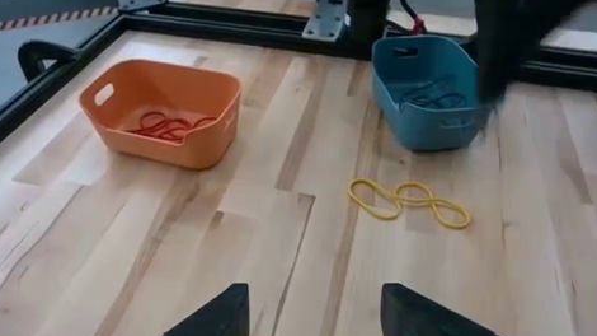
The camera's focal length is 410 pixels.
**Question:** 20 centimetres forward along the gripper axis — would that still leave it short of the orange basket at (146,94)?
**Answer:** yes

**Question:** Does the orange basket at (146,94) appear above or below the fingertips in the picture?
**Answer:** above

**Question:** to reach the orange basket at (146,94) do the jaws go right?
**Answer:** no

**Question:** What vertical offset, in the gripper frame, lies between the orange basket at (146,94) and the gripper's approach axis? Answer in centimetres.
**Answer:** up by 3.8 centimetres

